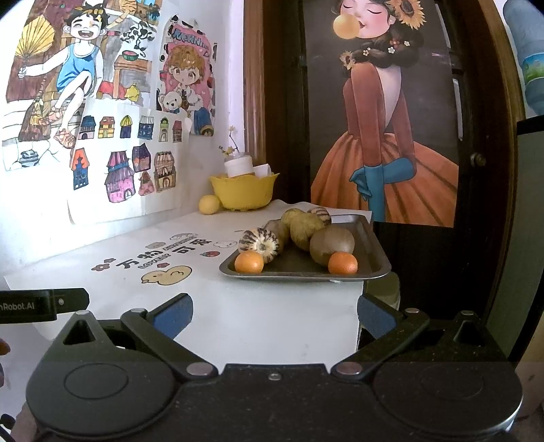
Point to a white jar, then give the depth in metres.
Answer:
[237,165], 0.697 metres

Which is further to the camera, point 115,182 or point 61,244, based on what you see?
point 115,182

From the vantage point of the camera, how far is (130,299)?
0.24 m

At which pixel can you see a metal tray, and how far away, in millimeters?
(370, 245), 352 millimeters

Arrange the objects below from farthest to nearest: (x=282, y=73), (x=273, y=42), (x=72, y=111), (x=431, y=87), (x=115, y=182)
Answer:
(x=282, y=73), (x=273, y=42), (x=431, y=87), (x=115, y=182), (x=72, y=111)

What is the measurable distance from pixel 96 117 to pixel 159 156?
0.680ft

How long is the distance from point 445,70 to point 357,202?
670 mm

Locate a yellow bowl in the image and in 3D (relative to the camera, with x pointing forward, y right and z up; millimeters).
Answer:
(242,190), at (679, -87, 118)

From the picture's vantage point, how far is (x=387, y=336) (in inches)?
2.75

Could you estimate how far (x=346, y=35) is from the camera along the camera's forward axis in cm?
76.5

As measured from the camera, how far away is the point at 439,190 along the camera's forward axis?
805 millimetres

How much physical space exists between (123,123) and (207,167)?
336 millimetres

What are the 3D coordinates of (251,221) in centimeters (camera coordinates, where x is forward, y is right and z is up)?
(60.7, -5.5, 3.1)

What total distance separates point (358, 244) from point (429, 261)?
27.92 inches

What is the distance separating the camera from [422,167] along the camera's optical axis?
80.9 centimetres

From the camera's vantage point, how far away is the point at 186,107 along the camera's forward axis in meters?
0.63

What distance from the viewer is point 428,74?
27.27 inches

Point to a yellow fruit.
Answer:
(208, 204)

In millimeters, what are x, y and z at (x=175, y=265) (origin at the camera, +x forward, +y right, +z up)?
(340, -141, -44)

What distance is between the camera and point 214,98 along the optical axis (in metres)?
0.74
